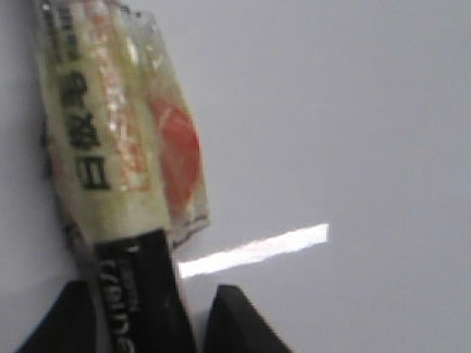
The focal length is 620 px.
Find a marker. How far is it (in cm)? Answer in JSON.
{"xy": [107, 134], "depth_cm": 9.9}
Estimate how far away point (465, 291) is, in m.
0.131
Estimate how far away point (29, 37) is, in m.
0.125
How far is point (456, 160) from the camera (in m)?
0.133
